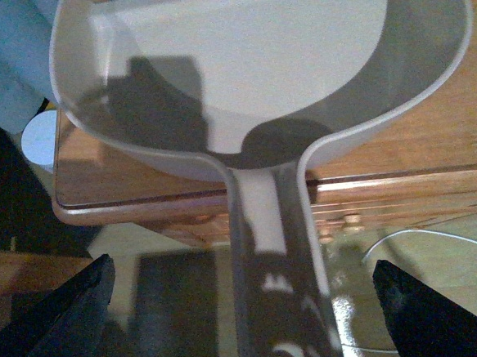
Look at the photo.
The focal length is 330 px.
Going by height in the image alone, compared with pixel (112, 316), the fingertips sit higher.
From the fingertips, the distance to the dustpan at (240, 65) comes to 163 mm.
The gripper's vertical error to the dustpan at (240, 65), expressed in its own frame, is 38 mm up.
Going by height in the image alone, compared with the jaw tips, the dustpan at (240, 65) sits higher.
